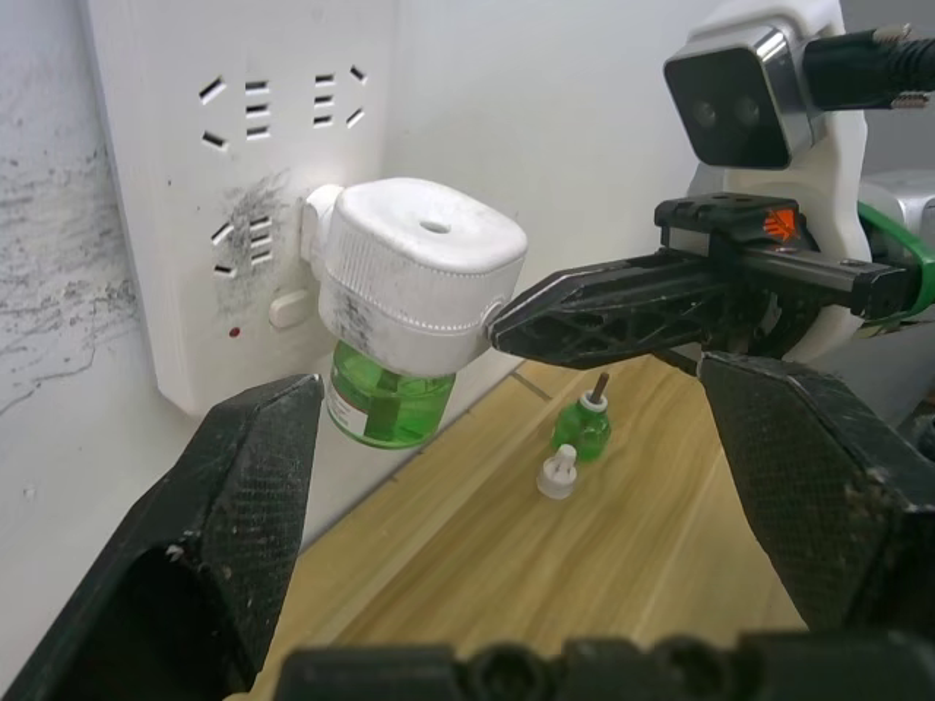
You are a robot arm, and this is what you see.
Question: If the green bottle seen at (383, 408) is struck on the side facing toward the white cap seen at (555, 473), which way does it get knocked from the camera's view, right or left?
Answer: left

Question: Which direction, right or left in the image, do you nudge the white cap seen at (555, 473) to move it nearer the green bottle seen at (383, 408)?
Answer: left

Question: If the true camera distance of the white cap seen at (555, 473) were mistakenly recorded as the distance of the green bottle seen at (383, 408), would the recorded value for the green bottle seen at (383, 408) be too low or too high?
Answer: too high

